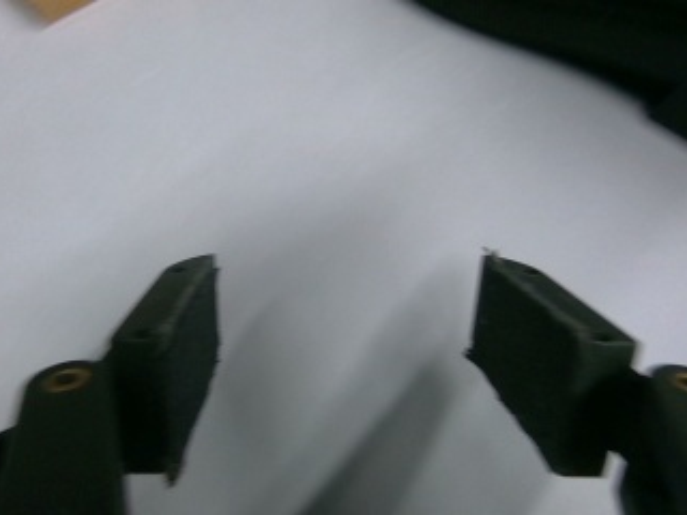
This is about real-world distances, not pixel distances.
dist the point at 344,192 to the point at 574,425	93mm.
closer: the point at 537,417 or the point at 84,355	The point at 537,417.
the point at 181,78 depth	156mm.
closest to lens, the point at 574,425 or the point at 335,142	The point at 574,425.
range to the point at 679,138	171mm.
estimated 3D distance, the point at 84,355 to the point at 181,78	96mm.
